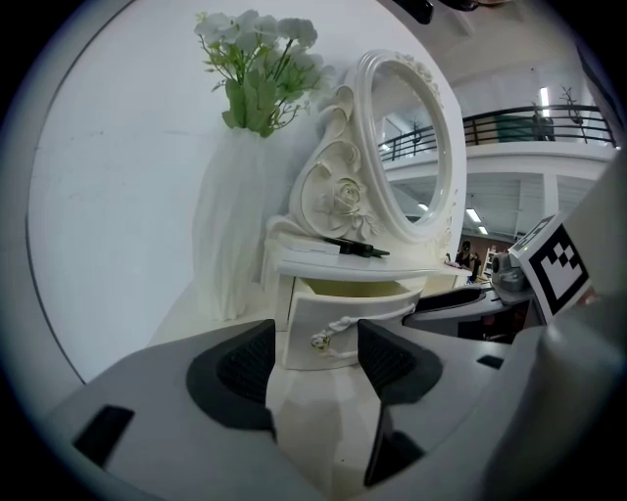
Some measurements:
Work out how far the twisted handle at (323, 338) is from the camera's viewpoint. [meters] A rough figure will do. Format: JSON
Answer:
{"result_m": 0.10}
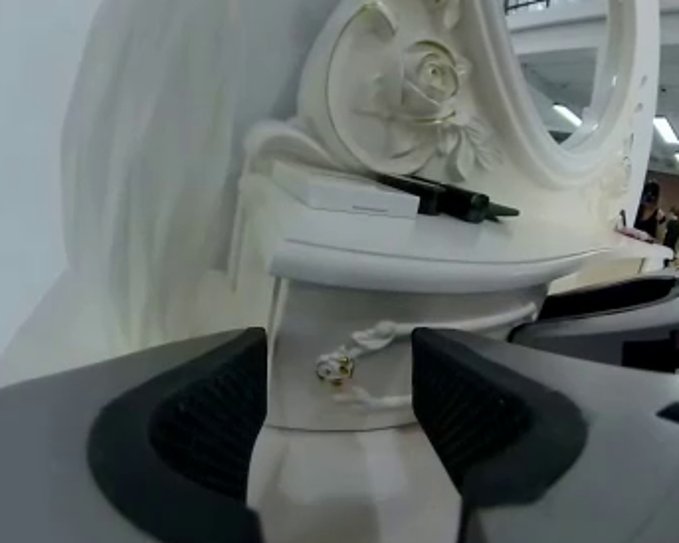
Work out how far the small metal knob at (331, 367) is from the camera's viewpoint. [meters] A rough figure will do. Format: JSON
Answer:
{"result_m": 0.12}
